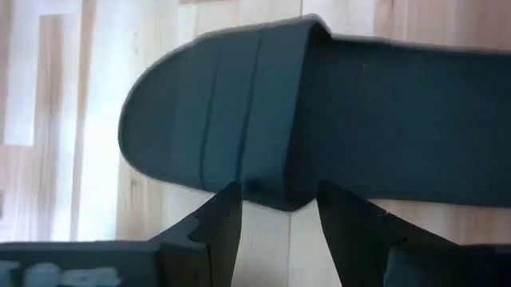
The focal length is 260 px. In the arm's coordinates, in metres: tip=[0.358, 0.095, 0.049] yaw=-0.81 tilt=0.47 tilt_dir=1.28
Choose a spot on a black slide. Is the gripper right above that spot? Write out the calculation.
Black slide: at (281, 104)
Spot straight below the gripper: (291, 180)
Gap right in the picture ≈ -0.001 m
Gap up in the picture ≈ 0.037 m
Picture right, in the arm's axes = (cos(yaw), sin(yaw)) = (cos(-0.81), sin(-0.81)) = (0.689, -0.724)
Picture up, in the arm's axes = (-sin(yaw), cos(yaw)) = (0.724, 0.689)
Move = gap right * picture right + gap up * picture up = -0.001 * (0.689, -0.724) + 0.037 * (0.724, 0.689) = (0.026, 0.026) m
New position = tip + move = (0.358, 0.095) + (0.026, 0.026) = (0.384, 0.121) m
Distance to move = sqrt(0.026^2 + 0.026^2) = 0.037 m
Lined up (within 0.02 m)? 0.037 >= 0.02, so no
